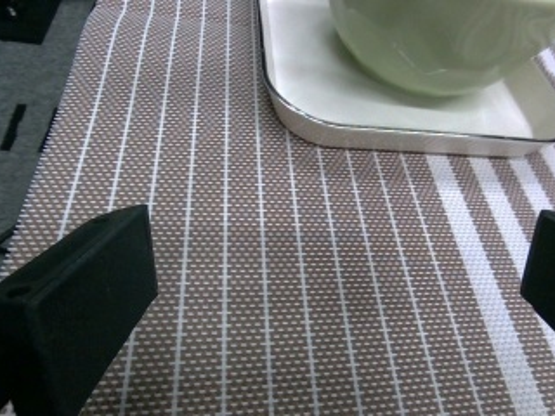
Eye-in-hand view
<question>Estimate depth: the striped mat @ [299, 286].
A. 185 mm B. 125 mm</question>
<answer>B</answer>
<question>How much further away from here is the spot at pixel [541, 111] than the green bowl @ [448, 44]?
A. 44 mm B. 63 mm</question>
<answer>A</answer>
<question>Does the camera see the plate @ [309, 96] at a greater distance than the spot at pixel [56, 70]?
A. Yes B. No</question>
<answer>B</answer>
